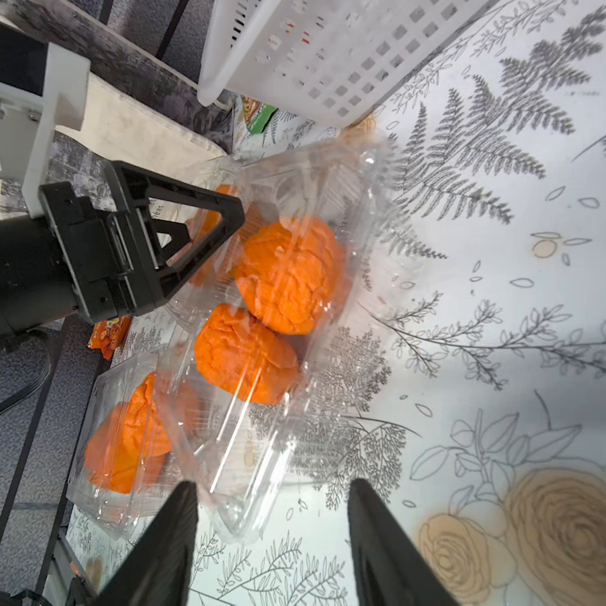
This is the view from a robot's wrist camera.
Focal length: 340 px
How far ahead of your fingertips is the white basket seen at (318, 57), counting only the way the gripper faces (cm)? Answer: ~18.1 cm
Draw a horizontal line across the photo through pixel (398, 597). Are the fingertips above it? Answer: Yes
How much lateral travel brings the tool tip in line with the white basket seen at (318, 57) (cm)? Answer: Right by 2.9 cm
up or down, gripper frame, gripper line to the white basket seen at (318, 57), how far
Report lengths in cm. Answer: Up by 12.1 cm
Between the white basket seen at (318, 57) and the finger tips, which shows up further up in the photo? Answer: The white basket seen at (318, 57)
